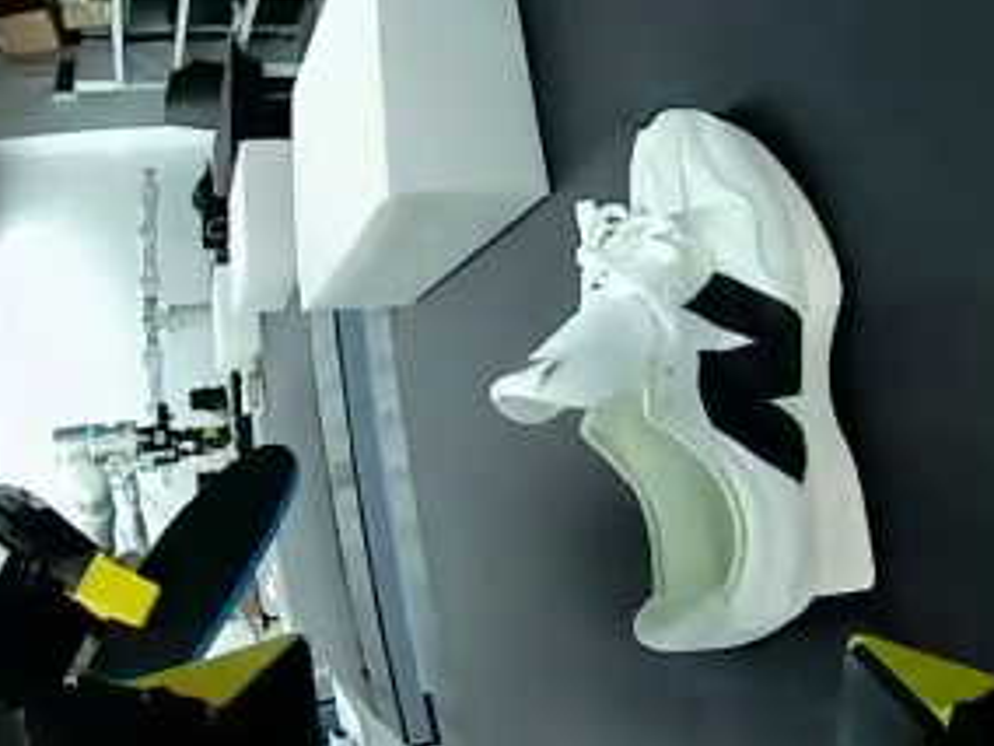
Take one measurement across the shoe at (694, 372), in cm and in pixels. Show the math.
Physical span: about 24.0 cm
Endpoints: (591, 204), (829, 592)
Span in pixels = sqrt((829 - 591)^2 + (592 - 204)^2) = 455 px
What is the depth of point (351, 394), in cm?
129.2
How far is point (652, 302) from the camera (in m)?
0.340
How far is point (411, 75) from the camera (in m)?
0.540
